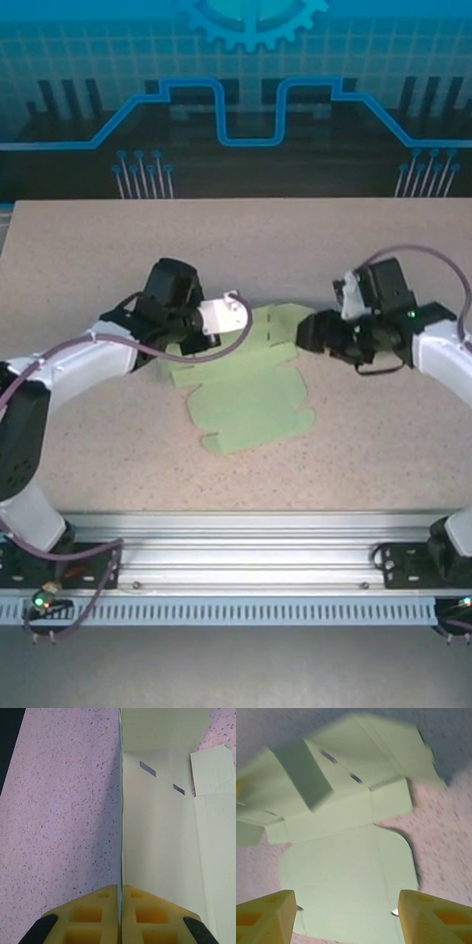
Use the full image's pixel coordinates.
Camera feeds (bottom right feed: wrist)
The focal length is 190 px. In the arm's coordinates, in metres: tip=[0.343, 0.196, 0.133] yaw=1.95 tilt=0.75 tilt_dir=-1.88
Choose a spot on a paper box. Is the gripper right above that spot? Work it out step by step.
Paper box: at (347, 860)
Spot straight below the gripper: (418, 860)
Offset right in the picture: about -0.087 m
Offset up in the picture: about -0.008 m
Picture right, in the arm's axes = (cos(yaw), sin(yaw)) = (cos(1.95), sin(1.95)) = (-0.370, 0.929)
Picture up, in the arm's axes = (-sin(yaw), cos(yaw)) = (-0.929, -0.370)
Move = offset right * picture right + offset up * picture up = -0.087 * (-0.370, 0.929) + (-0.008) * (-0.929, -0.370) = (0.040, -0.078) m
Target = tip + move = (0.343, 0.196) + (0.040, -0.078) = (0.383, 0.118) m
Length of the move = sqrt(0.040^2 + (-0.078)^2) = 0.088 m
Lined up (within 0.02 m)? 0.088 >= 0.02, so no
